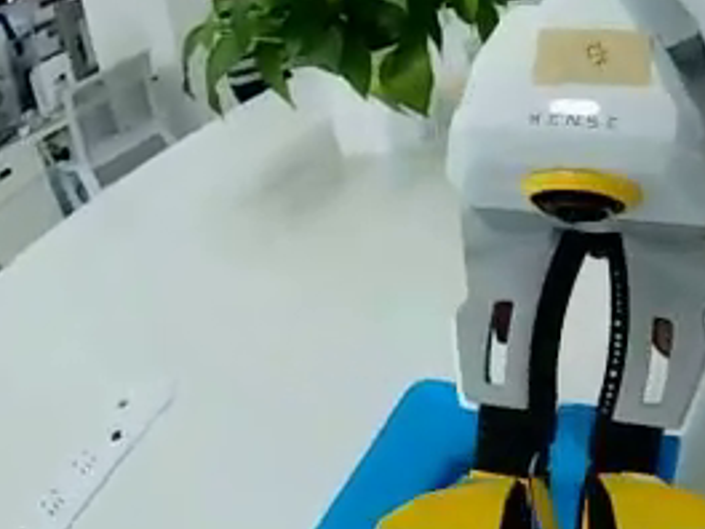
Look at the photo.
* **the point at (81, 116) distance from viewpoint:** 2.265 m
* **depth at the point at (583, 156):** 0.106 m
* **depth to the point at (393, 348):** 0.368 m
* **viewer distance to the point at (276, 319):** 0.444 m
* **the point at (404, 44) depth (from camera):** 0.544 m
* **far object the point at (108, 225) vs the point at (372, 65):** the point at (108, 225)
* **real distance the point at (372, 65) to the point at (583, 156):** 0.485 m
